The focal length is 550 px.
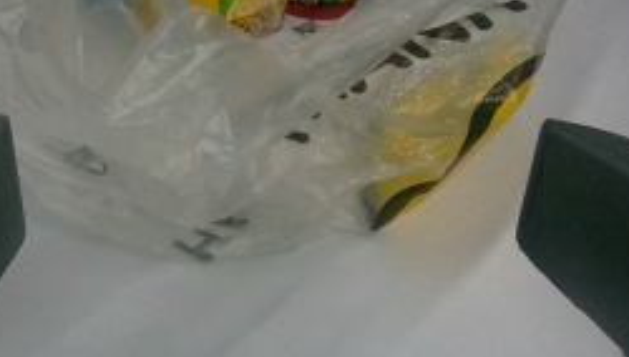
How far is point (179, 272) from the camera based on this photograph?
0.177 metres

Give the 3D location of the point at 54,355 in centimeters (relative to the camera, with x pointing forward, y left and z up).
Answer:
(14.9, 7.5, -5.1)

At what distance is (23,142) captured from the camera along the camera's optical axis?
0.603 feet

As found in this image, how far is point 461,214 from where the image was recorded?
22.2 centimetres

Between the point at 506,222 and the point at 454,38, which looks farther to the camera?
the point at 506,222

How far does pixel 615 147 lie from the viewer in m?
0.083

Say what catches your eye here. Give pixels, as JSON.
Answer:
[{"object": "crumpled bag", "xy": [205, 124]}]

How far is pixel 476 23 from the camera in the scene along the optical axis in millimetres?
206

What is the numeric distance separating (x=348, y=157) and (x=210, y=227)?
0.173 feet

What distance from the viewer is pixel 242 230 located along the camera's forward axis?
7.39 inches

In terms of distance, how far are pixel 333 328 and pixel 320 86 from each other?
3.01 inches

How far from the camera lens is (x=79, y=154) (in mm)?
188

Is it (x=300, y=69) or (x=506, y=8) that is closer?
(x=300, y=69)

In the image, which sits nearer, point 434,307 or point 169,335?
point 169,335

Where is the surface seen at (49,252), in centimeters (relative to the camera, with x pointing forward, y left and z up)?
(17.0, 8.7, -2.5)

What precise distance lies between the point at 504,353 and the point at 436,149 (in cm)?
6.8

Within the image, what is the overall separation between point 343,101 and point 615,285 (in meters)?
0.111

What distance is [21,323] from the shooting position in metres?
0.153
